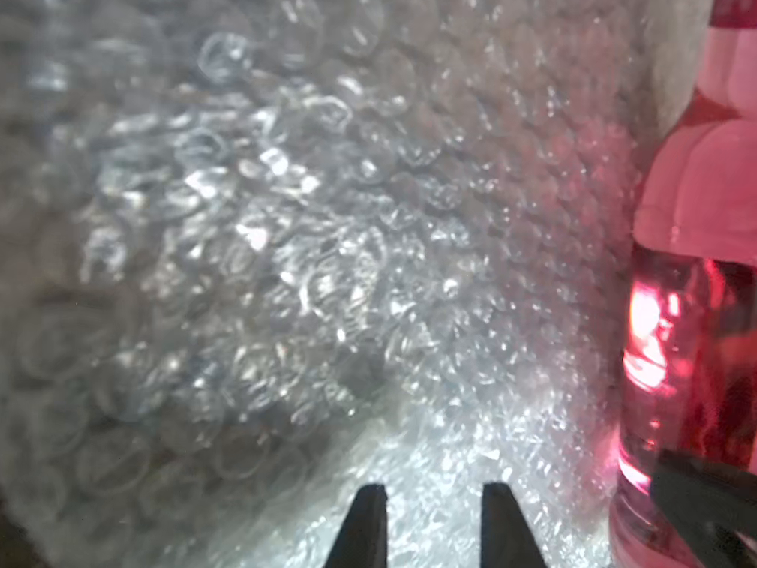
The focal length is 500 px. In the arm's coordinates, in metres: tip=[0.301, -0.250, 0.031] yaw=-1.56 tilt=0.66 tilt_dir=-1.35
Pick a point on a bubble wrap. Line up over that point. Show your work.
Bubble wrap: at (210, 53)
Spot straight below the gripper: (381, 453)
Error right in the image ≈ -0.024 m
Error up in the image ≈ 0.077 m
Image right, in the arm's axes = (cos(yaw), sin(yaw)) = (cos(-1.56), sin(-1.56)) = (0.011, -1.000)
Image up, in the arm's axes = (-sin(yaw), cos(yaw)) = (1.000, 0.011)
Move = error right × image right + error up × image up = -0.024 × (0.011, -1.000) + 0.077 × (1.000, 0.011) = (0.077, 0.025) m
Goal = tip + move = (0.301, -0.250) + (0.077, 0.025) = (0.378, -0.225) m
Length of the move = √(0.077² + 0.025²) = 0.081 m
Already lined up (within 0.02 m)? 0.081 ≥ 0.02, so no
